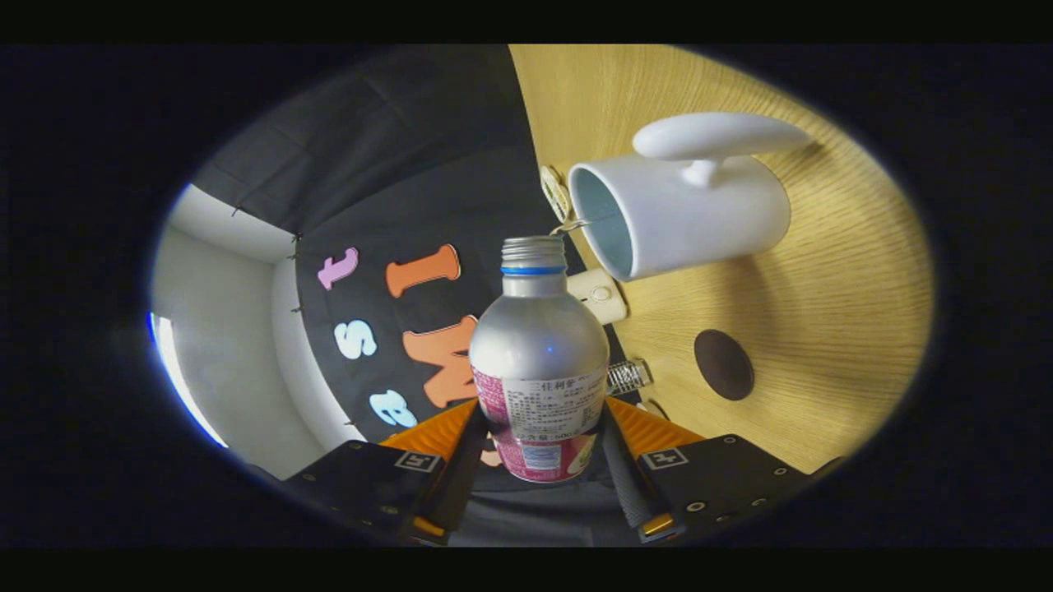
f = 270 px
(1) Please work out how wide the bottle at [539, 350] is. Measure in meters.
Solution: approx. 0.056 m
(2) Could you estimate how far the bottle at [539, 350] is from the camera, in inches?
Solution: approx. 3.7 in
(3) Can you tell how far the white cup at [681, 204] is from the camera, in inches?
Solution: approx. 2.7 in
